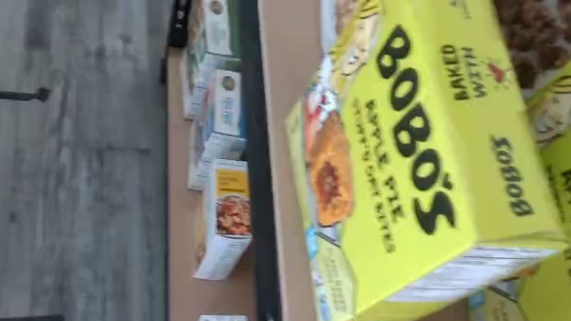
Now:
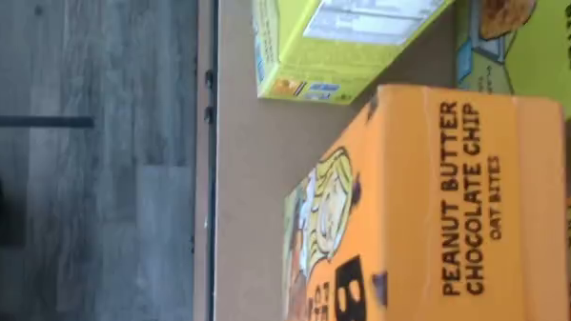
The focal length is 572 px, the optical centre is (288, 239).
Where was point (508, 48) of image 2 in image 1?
[519, 290]
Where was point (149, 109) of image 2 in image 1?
[119, 302]
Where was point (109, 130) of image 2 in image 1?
out of view
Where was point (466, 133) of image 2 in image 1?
out of view
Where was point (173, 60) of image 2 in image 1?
[142, 256]
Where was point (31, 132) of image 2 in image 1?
out of view
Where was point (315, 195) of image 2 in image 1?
out of view
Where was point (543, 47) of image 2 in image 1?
[553, 296]
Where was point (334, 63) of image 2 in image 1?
[396, 312]
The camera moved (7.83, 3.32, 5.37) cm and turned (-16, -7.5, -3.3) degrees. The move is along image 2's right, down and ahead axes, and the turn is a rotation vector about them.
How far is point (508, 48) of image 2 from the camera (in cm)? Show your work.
Match in image 1: (519, 290)
Lens distortion: small
Without the rotation = (519, 290) rotated by (16, 7.5, 3.3) degrees = (616, 143)
Shift in x = 616 - 508 = 108 px
Pixels from centre = 616 - 288 = 328 px
Depth = (focal length * move right - pixels from centre * move ahead) / shift = (572 * 7.83 - 328 * 5.37) / 108 = (4478.76 - 1761.36) / 108 = 2717.4 / 108 = 25.2 cm
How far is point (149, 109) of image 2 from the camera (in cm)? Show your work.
Match in image 1: (119, 302)
Lens distortion: small
Without the rotation = (119, 302) rotated by (16, 7.5, 3.3) degrees = (198, 134)
Shift in x = 198 - 149 = 49 px
Pixels from centre = 198 - 288 = -90 px
Depth = (focal length * move right - pixels from centre * move ahead) / shift = (572 * 7.83 - (-90) * 5.37) / 49 = (4478.76 - (-483.3)) / 49 = 4962.06 / 49 = 101.3 cm
